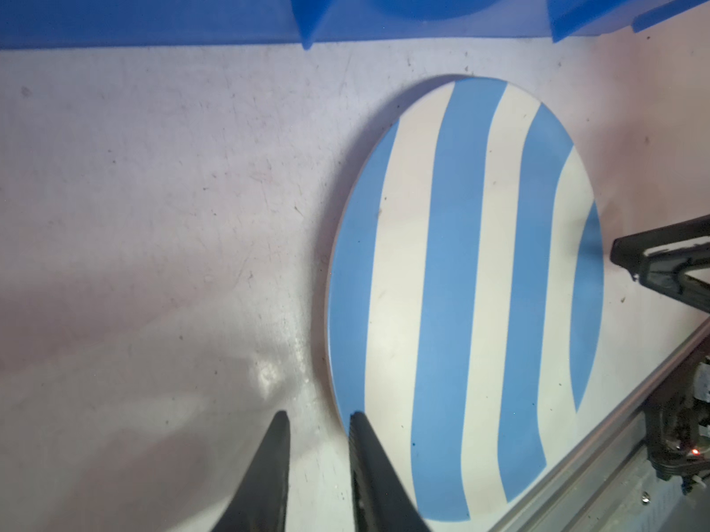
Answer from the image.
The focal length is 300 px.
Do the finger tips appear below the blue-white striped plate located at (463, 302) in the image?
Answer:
Yes.
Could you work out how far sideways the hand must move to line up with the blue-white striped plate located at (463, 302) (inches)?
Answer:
Right by 2.8 inches.
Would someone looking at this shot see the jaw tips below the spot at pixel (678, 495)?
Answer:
No.
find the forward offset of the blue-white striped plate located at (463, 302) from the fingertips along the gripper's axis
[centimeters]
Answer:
5.9 centimeters.
